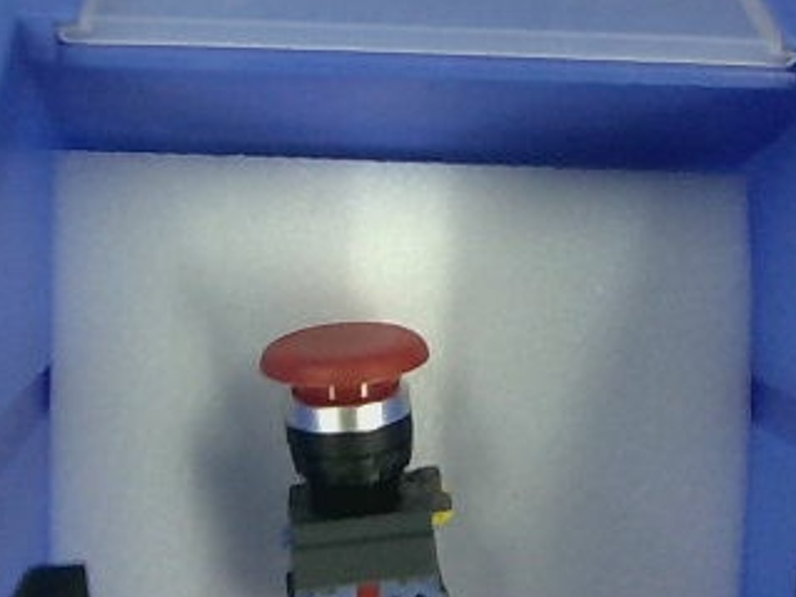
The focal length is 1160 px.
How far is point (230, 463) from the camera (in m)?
0.287
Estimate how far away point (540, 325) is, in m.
0.292
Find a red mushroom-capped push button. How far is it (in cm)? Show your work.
Pixel: (333, 363)
Edge pixels: (260, 364), (417, 364)
Size in pixels = 417 − 260 = 157 px
Real size ≈ 3.6 cm
Depth = focal length × real size / size in pixels = 1160 × 3.6 / 157 = 26.6 cm
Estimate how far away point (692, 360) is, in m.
0.294
